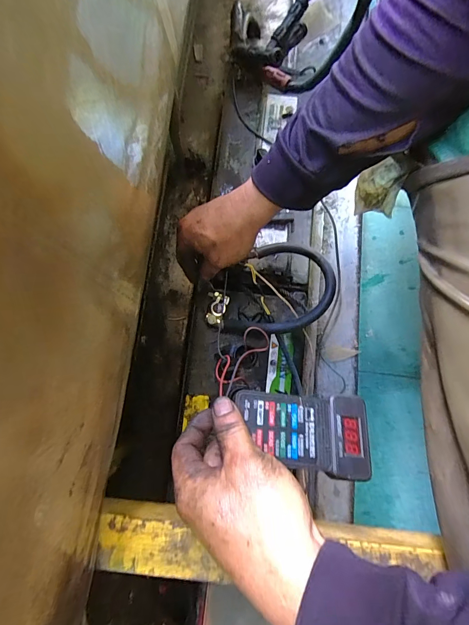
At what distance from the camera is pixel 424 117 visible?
0.247 metres

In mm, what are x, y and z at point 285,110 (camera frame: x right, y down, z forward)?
(88, -350, 555)

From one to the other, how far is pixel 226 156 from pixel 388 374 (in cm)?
44.9

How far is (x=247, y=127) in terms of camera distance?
1.803 feet

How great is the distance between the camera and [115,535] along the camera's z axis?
0.252 metres

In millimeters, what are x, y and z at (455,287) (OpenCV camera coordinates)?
(166, -19, 240)

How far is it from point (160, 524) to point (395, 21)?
410 millimetres

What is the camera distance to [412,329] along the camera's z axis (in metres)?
0.542

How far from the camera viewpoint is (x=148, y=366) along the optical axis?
1.699 feet

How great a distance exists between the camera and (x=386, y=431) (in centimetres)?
50.3

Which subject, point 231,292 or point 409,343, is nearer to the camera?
point 231,292

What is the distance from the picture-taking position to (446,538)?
23.0 cm

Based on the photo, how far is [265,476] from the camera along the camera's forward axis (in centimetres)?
19.9

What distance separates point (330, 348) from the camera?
1.736 ft

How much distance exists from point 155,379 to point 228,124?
0.451 m

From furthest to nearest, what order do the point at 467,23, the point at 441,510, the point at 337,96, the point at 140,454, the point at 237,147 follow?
the point at 237,147 → the point at 140,454 → the point at 337,96 → the point at 441,510 → the point at 467,23

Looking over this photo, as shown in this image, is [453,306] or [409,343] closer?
[453,306]

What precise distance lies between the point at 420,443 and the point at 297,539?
0.419m

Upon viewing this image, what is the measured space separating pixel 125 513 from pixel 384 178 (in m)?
0.386

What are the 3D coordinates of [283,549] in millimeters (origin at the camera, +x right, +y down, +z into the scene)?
(27, 130, 175)

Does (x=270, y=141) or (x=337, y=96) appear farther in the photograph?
(x=270, y=141)

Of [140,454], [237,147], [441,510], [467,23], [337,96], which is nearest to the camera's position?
[467,23]

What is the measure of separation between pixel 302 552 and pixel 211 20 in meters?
0.877
